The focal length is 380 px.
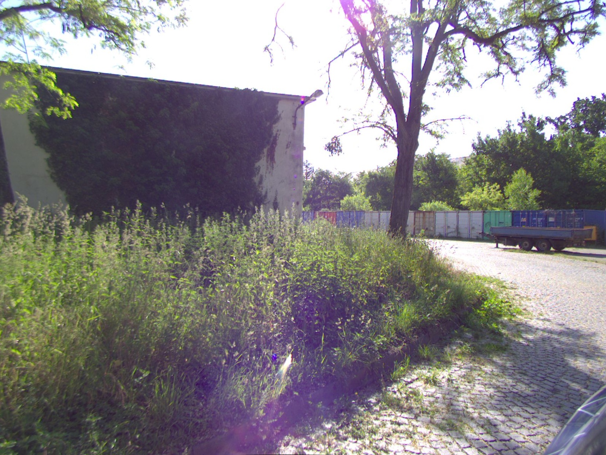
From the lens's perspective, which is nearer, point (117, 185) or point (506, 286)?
point (506, 286)

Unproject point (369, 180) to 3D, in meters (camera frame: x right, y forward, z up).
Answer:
(12.47, 71.40, 8.56)

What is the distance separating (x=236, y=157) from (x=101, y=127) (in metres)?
4.00

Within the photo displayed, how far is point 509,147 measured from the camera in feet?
159

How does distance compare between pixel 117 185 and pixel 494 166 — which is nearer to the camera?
pixel 117 185

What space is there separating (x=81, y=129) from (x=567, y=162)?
5496cm

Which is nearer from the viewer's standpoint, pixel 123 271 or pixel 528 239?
pixel 123 271

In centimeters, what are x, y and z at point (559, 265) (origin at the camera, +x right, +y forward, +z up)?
(921, 1393, -130)

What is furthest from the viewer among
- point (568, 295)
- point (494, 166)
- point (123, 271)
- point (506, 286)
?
point (494, 166)

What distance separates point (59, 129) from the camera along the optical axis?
9.38m

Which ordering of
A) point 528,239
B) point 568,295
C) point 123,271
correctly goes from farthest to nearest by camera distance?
point 528,239
point 568,295
point 123,271

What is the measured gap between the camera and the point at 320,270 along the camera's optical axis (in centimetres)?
559

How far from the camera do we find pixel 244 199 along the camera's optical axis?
41.3 feet

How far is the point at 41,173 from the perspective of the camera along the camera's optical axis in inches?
368

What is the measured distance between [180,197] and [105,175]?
2119mm

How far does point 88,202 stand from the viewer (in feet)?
32.5

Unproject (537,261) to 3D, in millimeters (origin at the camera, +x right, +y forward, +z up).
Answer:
(9179, 15145, -1276)

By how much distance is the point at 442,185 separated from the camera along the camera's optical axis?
58.1m

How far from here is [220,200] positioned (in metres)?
12.0

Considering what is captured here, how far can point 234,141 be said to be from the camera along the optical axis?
12277mm

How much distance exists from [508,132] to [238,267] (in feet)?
184

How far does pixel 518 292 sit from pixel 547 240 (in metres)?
17.1

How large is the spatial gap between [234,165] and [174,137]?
202cm
